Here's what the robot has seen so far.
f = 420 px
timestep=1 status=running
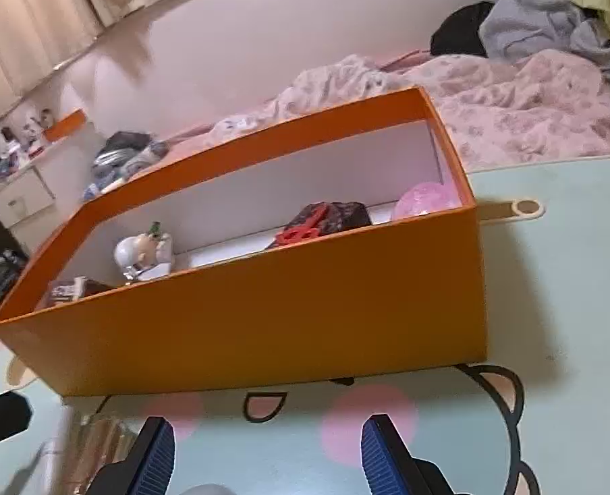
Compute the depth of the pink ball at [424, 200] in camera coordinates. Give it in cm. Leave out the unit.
21.0
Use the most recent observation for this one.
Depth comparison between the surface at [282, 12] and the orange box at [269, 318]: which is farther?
surface at [282, 12]
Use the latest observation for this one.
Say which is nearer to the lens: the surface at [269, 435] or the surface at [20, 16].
surface at [269, 435]
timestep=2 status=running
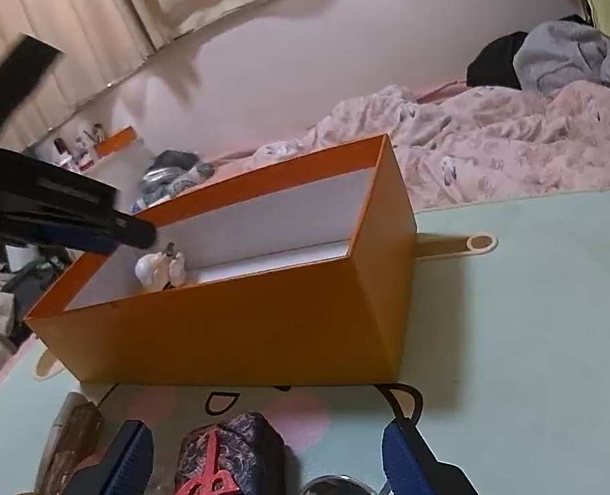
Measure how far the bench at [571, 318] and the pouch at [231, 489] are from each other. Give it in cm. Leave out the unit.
16.2
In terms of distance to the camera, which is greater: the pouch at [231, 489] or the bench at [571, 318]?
bench
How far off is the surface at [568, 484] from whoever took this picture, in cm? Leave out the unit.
10.0
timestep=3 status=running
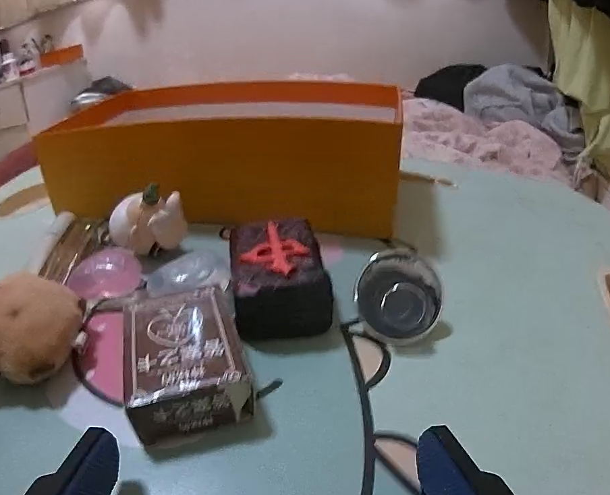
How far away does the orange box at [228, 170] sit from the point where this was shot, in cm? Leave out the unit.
22.7
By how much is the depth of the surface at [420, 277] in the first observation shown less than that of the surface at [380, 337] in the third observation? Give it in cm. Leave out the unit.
3.8
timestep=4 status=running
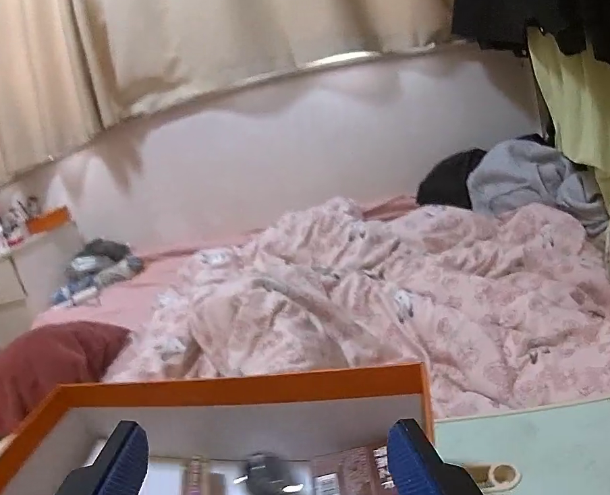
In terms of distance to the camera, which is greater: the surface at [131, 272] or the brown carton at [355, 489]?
surface at [131, 272]
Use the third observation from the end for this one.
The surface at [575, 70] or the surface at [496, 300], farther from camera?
surface at [575, 70]
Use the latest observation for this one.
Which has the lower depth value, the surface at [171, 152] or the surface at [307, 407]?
surface at [307, 407]
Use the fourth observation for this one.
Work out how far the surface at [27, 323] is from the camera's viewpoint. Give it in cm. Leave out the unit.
131.5
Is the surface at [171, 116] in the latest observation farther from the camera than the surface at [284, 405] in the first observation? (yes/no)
yes
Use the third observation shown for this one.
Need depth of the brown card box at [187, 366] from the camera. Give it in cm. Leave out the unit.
12.1
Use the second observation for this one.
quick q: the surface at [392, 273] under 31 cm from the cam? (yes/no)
yes
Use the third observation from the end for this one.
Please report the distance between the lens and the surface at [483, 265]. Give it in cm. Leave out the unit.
22.1
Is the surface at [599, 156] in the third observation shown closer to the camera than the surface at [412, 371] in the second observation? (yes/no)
no
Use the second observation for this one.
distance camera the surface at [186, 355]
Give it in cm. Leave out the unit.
20.0
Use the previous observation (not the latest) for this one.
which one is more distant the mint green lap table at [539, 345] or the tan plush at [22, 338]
mint green lap table
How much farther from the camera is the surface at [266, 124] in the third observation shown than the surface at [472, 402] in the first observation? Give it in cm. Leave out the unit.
7.8
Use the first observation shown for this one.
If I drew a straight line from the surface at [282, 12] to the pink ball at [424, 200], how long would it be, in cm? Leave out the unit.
134.2
